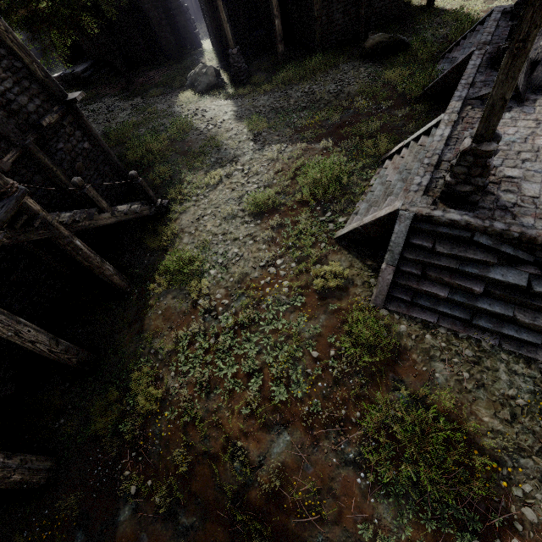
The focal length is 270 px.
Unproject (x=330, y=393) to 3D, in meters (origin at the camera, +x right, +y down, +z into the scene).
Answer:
(1.24, 2.55, 5.64)

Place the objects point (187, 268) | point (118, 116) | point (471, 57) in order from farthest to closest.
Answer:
point (118, 116) → point (471, 57) → point (187, 268)

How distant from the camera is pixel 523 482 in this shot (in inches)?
168

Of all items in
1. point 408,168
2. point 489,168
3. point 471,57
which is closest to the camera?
point 489,168

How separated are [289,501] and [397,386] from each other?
291cm

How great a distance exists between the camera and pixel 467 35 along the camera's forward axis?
11.6m

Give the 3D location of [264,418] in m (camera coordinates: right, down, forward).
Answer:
(-0.13, 3.08, 5.65)

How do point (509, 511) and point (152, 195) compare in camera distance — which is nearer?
point (509, 511)

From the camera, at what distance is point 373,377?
5629 millimetres

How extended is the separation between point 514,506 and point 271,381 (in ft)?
14.2

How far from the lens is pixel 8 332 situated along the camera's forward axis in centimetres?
551

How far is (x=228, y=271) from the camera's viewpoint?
8188 millimetres

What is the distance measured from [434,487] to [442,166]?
655cm

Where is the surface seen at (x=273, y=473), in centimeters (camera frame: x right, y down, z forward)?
(6, 381, 509)

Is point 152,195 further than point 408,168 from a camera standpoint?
Yes

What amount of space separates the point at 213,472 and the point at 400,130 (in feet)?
39.5

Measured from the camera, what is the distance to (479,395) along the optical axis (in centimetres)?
504

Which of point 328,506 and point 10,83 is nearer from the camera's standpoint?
point 328,506

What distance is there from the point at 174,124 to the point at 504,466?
1604cm

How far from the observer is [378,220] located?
653 cm

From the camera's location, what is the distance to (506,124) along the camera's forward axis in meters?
6.86

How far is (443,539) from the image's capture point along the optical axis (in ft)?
13.6

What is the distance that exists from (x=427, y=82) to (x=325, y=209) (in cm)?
759
